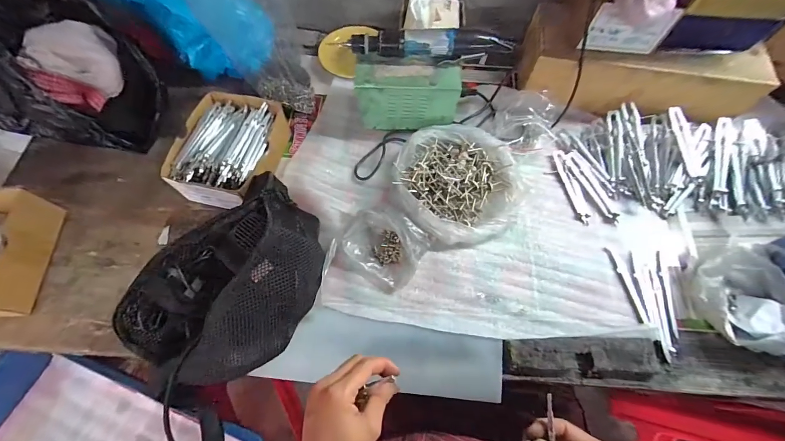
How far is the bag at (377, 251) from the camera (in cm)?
46.3
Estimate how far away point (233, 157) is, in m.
0.473
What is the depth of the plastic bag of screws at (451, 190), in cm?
50.0
